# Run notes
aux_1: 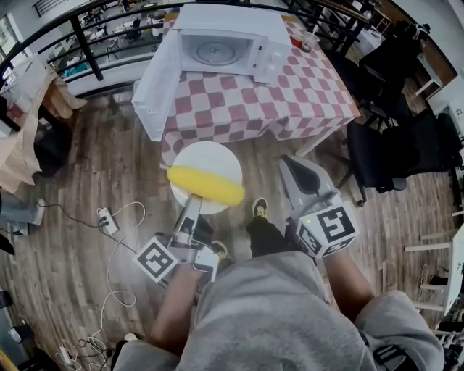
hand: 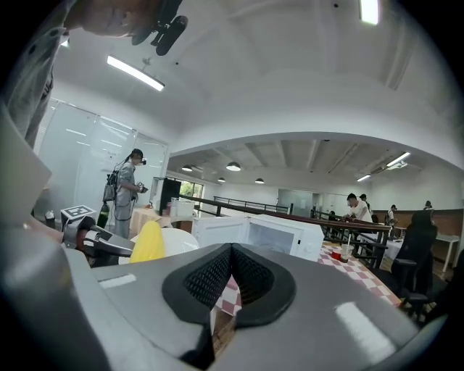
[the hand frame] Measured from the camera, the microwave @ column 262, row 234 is 0.63 m away.
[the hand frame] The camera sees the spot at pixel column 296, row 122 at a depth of 1.38 m.
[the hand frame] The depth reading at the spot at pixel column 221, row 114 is 2.20 m.
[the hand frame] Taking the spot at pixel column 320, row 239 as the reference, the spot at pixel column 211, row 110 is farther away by 2.02 m.
